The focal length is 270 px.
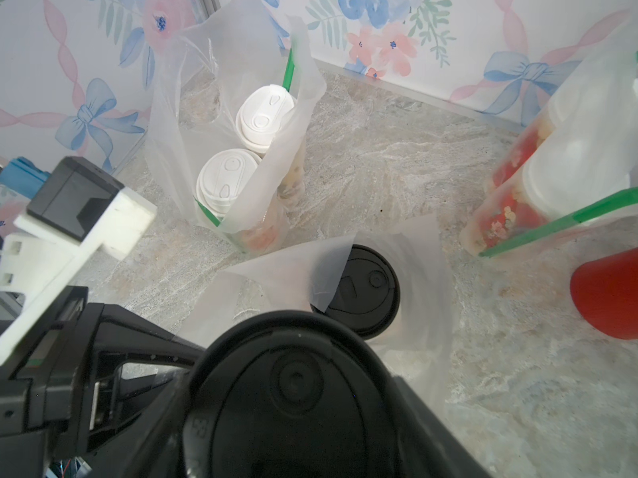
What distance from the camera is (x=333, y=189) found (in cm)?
50.6

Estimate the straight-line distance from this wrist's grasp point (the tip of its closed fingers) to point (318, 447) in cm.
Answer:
1.9

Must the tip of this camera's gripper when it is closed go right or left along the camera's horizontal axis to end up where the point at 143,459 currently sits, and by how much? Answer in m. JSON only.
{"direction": "left", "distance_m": 0.029}

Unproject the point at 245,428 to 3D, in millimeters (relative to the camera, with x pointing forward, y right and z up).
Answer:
(79, -22, -53)

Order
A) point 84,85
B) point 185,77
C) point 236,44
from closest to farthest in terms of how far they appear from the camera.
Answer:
point 185,77 < point 236,44 < point 84,85

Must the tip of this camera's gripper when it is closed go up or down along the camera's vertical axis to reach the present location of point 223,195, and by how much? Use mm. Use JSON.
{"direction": "up", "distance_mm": 97}

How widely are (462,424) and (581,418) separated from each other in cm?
14.8

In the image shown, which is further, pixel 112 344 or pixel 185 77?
pixel 185 77

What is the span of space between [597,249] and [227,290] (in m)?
0.589

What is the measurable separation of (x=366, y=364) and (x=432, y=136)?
1.774 feet

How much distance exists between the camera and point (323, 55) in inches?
24.73

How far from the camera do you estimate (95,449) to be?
0.135m

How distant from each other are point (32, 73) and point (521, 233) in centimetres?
74.9

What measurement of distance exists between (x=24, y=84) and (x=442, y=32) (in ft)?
2.316

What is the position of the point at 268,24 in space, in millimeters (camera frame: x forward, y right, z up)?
(306, -59, 232)

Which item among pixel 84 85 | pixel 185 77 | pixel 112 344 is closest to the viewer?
pixel 112 344

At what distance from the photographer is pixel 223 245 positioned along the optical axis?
1.535 ft

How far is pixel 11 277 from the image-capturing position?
0.128m

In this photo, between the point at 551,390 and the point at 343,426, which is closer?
the point at 343,426

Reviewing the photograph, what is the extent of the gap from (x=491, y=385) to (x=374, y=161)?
1.234 feet

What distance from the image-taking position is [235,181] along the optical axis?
0.991 ft

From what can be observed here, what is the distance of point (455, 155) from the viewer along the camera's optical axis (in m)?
0.524

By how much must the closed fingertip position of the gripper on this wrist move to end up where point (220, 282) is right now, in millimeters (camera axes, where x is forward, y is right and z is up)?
(351, -163, -18)

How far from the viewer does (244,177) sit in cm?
30.4

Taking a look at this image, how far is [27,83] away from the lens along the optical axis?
0.391m

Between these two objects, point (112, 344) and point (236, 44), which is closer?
point (112, 344)

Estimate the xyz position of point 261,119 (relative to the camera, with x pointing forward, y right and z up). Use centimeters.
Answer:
(33.4, -7.4, 14.1)
